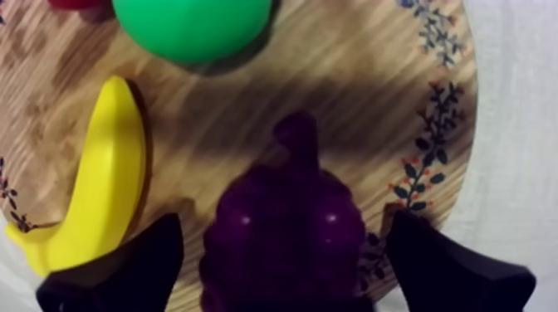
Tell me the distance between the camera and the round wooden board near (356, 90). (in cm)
about 14.3 centimetres
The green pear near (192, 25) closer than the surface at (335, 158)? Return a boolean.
true
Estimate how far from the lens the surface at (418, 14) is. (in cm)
about 12.6 centimetres
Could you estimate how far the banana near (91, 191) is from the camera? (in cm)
about 13.4 centimetres
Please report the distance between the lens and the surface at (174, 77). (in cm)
about 15.2 centimetres
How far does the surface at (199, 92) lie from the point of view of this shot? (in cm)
about 15.3 centimetres
